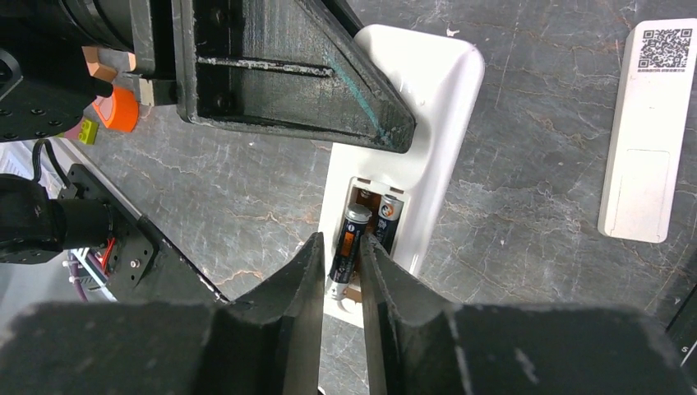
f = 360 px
Question: Determine whether the dark battery at (357, 216) is within 1 inch of the end-effector fingertips. (Y/N)
Answer: Y.

Question: The QR label at (666, 41) closer than 5.2 inches to the fingertips? (Y/N)
Answer: N.

